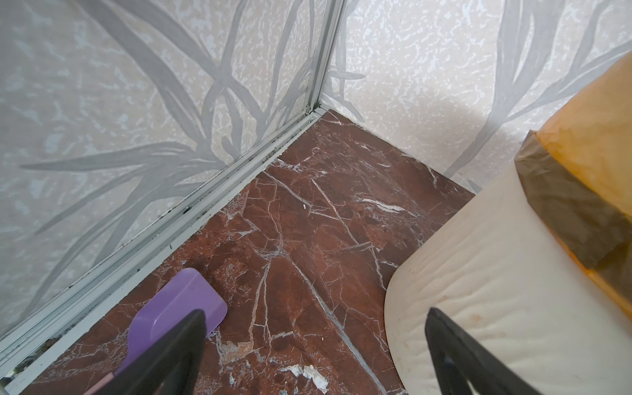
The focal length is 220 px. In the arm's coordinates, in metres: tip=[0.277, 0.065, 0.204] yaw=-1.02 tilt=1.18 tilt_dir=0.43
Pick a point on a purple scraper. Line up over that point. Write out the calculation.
Purple scraper: at (178, 301)
Where the gripper would land: (265, 364)
Offset right in the picture ≈ -0.100 m
Offset up in the picture ≈ 0.047 m
Picture right, in the arm's axes = (cos(yaw), sin(yaw)) = (cos(-1.02), sin(-1.02)) = (0.523, -0.852)
Picture up, in the arm's axes = (-sin(yaw), cos(yaw)) = (0.852, 0.523)
Move = offset right × picture right + offset up × picture up = -0.100 × (0.523, -0.852) + 0.047 × (0.852, 0.523) = (-0.012, 0.110) m
Target = tip + move = (0.277, 0.065) + (-0.012, 0.110) = (0.265, 0.175) m
Distance to move = √((-0.012)² + 0.110²) = 0.111 m
Lined up already (within 0.02 m)? 0.111 ≥ 0.02, so no
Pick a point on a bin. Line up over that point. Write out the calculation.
Bin: at (479, 274)
Where the gripper would land: (265, 364)
Offset right in the picture ≈ 0.140 m
Offset up in the picture ≈ 0.042 m
Picture right, in the arm's axes = (cos(yaw), sin(yaw)) = (cos(-1.02), sin(-1.02)) = (0.523, -0.852)
Picture up, in the arm's axes = (-sin(yaw), cos(yaw)) = (0.852, 0.523)
Move = offset right × picture right + offset up × picture up = 0.140 × (0.523, -0.852) + 0.042 × (0.852, 0.523) = (0.109, -0.097) m
Target = tip + move = (0.277, 0.065) + (0.109, -0.097) = (0.386, -0.032) m
Distance to move = √(0.109² + (-0.097)²) = 0.146 m
Lined up already (within 0.02 m)? 0.146 ≥ 0.02, so no
